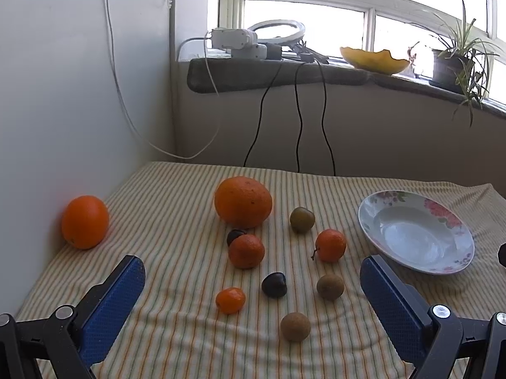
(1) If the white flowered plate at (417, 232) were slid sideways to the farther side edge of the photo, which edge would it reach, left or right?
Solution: Left
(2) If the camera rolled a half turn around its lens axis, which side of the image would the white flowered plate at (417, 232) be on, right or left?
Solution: Left
